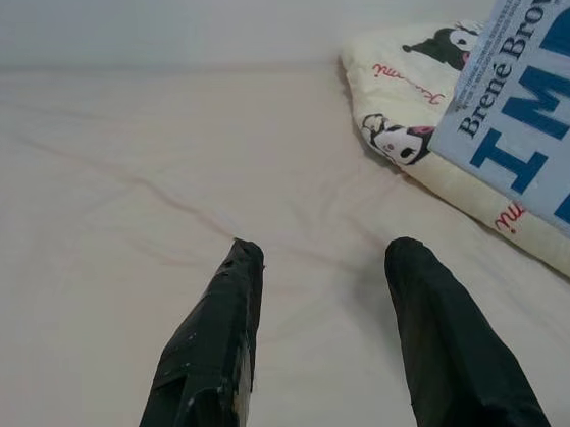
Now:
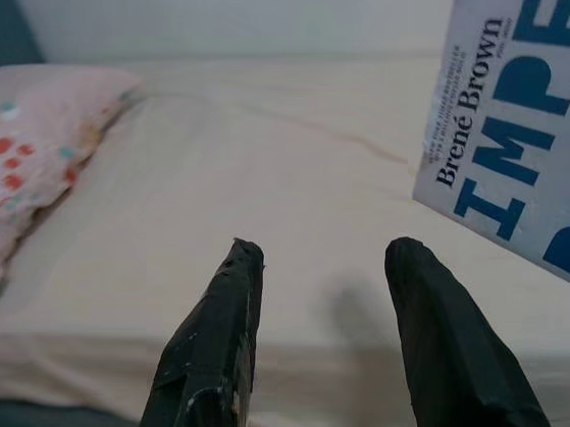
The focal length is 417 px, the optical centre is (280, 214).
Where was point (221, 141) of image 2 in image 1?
out of view
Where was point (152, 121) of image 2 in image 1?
out of view
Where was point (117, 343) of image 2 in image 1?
out of view
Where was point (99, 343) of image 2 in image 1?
out of view
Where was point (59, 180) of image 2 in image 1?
out of view
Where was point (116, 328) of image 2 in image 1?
out of view
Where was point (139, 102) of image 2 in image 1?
out of view
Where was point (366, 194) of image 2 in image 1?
[128, 258]
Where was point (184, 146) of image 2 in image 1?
out of view
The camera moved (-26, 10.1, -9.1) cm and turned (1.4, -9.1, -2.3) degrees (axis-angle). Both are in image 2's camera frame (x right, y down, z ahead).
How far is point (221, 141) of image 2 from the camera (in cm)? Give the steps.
Same point in image 1: out of view, so can't triangulate
Estimated depth ≈ 83.0 cm
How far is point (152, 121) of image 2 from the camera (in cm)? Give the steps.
Same point in image 1: out of view, so can't triangulate
Estimated depth ≈ 89.8 cm
